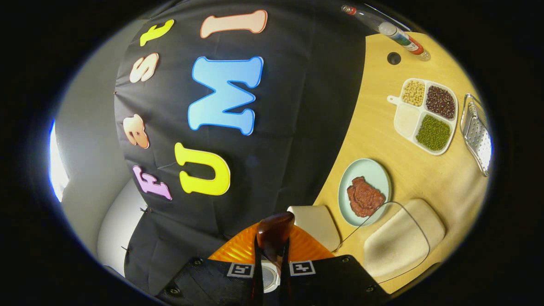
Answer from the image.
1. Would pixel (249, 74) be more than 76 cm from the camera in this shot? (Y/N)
N
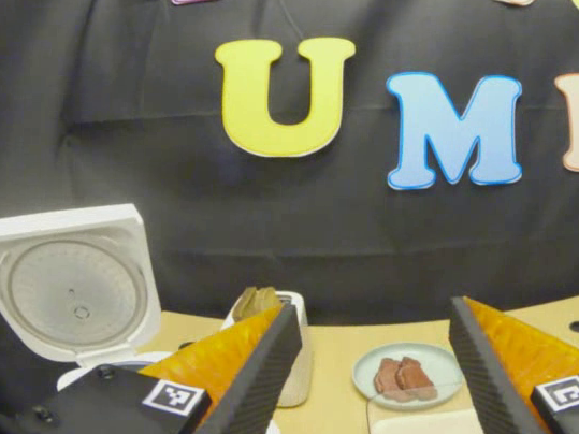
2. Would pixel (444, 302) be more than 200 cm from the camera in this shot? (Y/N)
N
